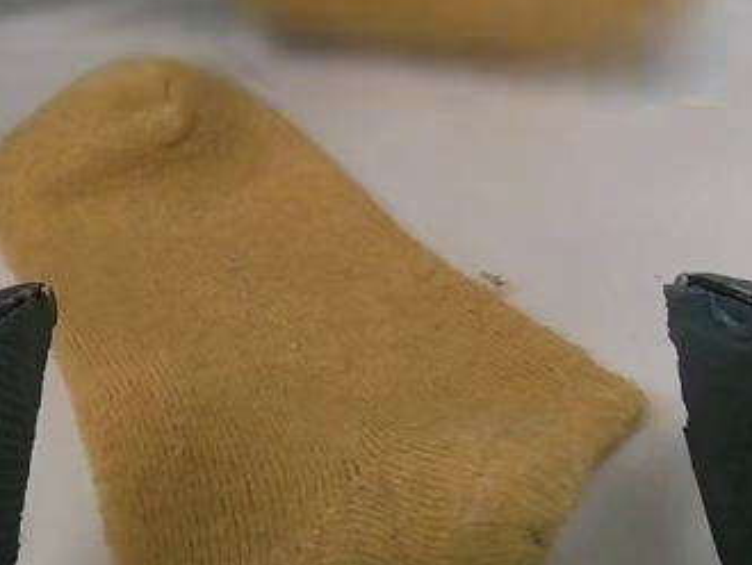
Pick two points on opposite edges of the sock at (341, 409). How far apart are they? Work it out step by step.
True size ≈ 8.4 cm
Edge pixels: (99, 490), (558, 338)
Apparent size = √((558 − 99)² + (490 − 338)²) = 484 px
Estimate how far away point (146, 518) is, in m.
0.135
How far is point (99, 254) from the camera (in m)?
0.181
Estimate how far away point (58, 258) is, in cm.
18.1
